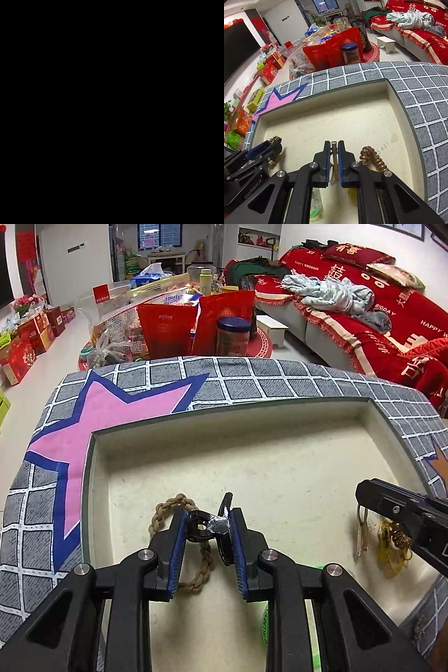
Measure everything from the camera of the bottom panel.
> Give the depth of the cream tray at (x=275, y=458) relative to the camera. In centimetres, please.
approximately 17.7 centimetres
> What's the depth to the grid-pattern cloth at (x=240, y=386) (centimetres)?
approximately 24.3 centimetres
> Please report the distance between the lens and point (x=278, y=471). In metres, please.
approximately 0.170 metres
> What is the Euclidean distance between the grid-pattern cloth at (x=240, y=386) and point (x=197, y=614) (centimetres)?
approximately 22.8 centimetres
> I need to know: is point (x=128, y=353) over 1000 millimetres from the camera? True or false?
false
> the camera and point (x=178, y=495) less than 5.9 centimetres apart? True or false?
false
